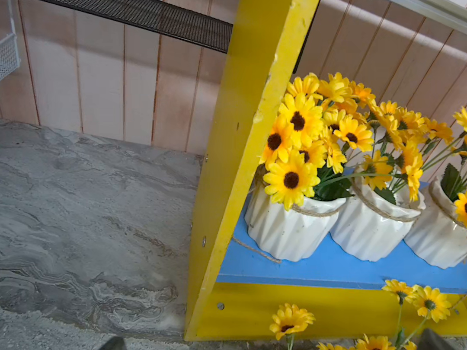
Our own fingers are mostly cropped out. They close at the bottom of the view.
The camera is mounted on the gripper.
Left or right of the gripper: the twine at column 370, row 203? Reply in plain English.
=> To center on the twine at column 370, row 203, the arm must translate right.
Which side would I find the blue board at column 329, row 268 on relative to my fingers, left or right? Reply in plain English.
=> To center on the blue board, the arm must translate right.
What's the lateral misalignment of the sunflower pot at column 436, row 239 relative to the jaws? Roughly is fine. Reply in plain English.
=> The TCP must translate sideways to align with the sunflower pot at column 436, row 239, by 20 cm right.
Along the direction of approach, how far does the sunflower pot at column 436, row 239 lie ahead of the tips? Roughly is fine. Reply in plain English.
=> Along the gripper's pointing direction, the sunflower pot at column 436, row 239 lies ahead of the fingertips by 22 cm.
